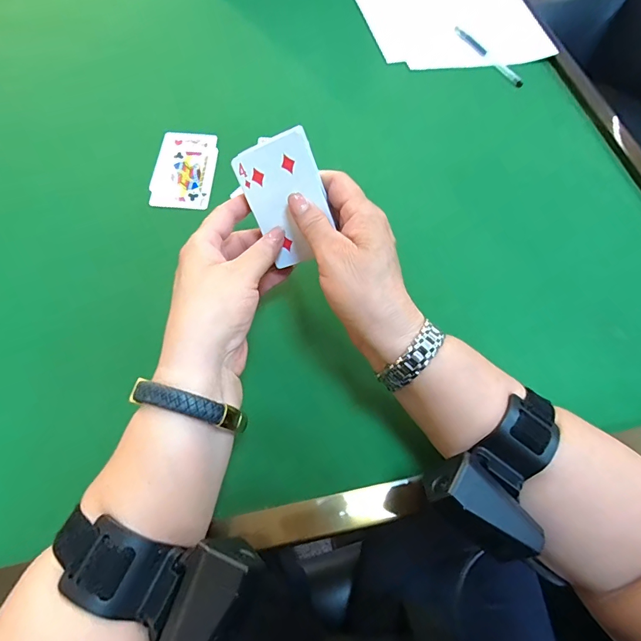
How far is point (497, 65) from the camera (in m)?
0.533
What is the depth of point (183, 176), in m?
0.421
